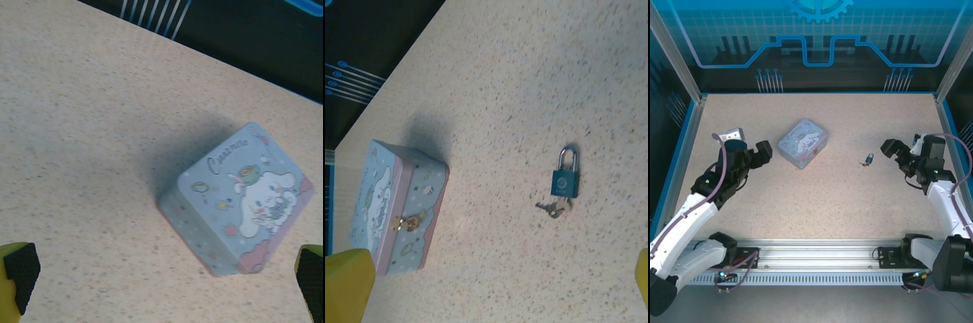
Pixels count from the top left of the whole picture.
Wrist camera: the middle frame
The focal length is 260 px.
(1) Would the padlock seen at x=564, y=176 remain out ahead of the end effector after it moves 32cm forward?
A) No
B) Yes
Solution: A) No
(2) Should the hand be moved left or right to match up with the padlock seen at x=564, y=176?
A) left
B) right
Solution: B) right
